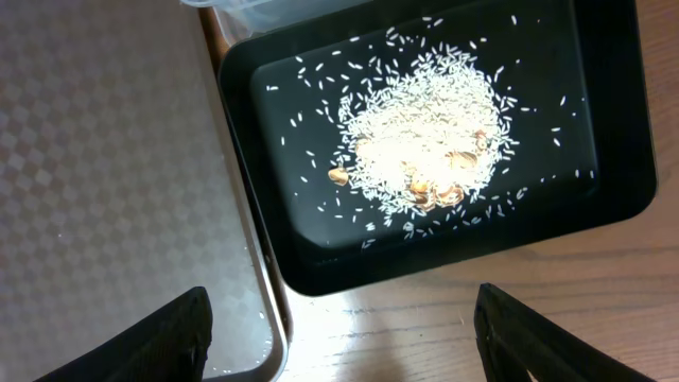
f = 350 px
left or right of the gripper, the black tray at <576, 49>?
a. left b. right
b

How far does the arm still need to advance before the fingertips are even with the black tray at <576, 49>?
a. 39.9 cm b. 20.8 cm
b

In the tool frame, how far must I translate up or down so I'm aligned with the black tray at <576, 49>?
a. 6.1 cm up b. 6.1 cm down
a

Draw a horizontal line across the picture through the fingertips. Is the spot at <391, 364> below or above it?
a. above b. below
b

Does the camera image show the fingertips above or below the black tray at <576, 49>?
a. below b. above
a

